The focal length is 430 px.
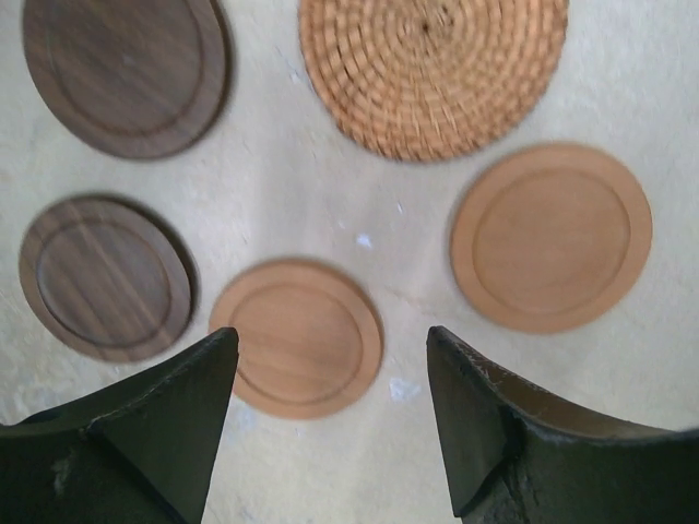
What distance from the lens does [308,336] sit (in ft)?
0.708

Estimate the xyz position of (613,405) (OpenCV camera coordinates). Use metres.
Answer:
(0.138, 0.075, 0.225)

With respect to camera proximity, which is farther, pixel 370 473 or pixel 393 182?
pixel 370 473

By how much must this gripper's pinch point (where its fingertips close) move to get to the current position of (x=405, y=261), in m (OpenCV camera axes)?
(0.033, -0.027, 0.058)

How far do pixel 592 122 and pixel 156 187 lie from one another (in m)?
0.200

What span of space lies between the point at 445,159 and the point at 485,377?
119 millimetres

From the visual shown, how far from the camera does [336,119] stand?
0.184 metres

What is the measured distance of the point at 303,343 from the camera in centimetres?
21.7

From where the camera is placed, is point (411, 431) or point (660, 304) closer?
point (660, 304)

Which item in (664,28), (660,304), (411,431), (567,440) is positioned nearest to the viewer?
(567,440)

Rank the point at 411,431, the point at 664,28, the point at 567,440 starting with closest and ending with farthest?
1. the point at 567,440
2. the point at 664,28
3. the point at 411,431

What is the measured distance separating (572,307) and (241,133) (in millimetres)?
175

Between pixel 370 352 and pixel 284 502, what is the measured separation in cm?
12.2

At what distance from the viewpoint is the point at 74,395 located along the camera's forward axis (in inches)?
9.53

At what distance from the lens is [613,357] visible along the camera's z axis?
0.216m

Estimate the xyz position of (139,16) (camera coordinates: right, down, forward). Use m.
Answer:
(-0.090, -0.103, 0.174)

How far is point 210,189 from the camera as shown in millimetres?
201

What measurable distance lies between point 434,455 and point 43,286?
0.750 feet

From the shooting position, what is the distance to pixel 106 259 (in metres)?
0.208

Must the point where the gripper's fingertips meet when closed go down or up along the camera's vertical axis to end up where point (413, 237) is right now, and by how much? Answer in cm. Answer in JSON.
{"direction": "up", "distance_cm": 3.8}

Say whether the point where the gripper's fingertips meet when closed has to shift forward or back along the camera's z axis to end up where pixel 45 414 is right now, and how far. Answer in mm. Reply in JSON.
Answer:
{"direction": "back", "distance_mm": 71}

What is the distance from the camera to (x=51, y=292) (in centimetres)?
21.5

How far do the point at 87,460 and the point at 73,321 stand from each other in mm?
189

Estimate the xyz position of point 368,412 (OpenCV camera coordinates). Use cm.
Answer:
(0.8, 8.1, 23.4)

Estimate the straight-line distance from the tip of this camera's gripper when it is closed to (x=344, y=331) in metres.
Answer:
0.066

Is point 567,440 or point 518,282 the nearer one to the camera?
point 567,440

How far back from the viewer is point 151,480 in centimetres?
8.4
